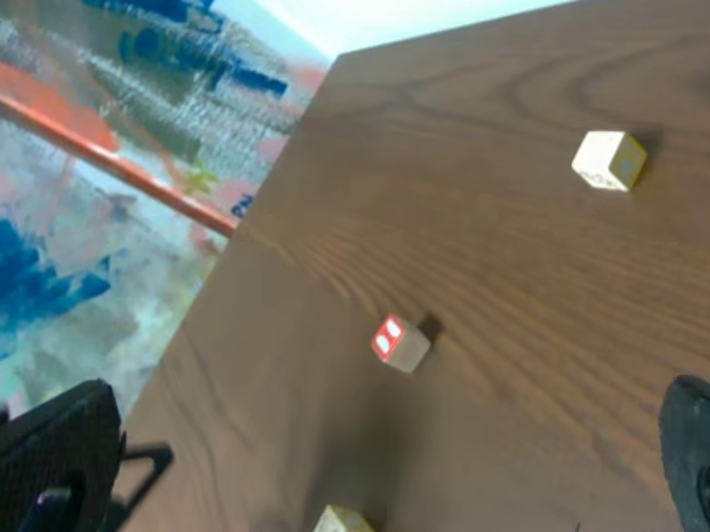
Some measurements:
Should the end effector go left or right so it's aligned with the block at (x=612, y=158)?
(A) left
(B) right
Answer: (B) right
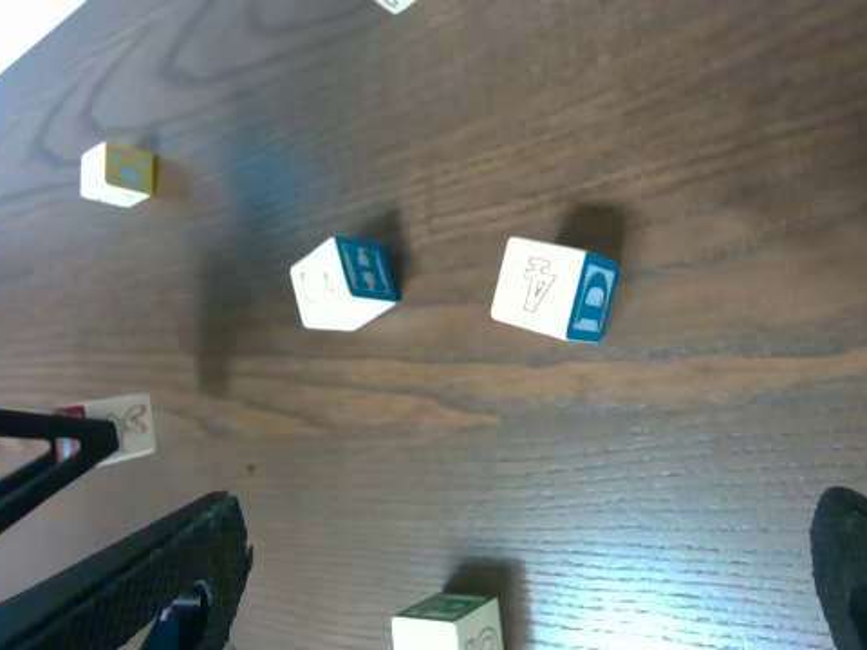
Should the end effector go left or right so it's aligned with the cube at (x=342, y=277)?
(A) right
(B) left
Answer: (B) left
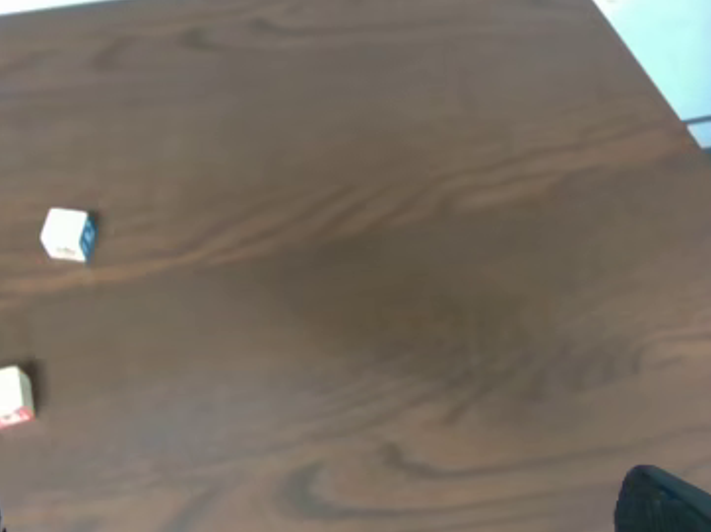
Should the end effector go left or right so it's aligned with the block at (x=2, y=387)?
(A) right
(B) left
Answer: (B) left
